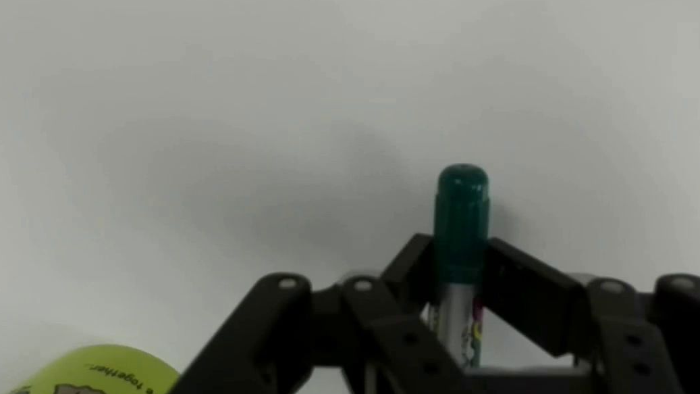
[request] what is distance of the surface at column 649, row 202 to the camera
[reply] 0.176 m
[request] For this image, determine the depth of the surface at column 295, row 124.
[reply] 0.185 m
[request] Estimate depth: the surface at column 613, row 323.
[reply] 0.098 m
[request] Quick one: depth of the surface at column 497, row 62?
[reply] 0.173 m
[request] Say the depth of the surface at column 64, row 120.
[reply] 0.194 m
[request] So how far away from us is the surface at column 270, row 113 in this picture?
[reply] 0.185 m
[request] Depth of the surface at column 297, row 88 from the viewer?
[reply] 0.182 m
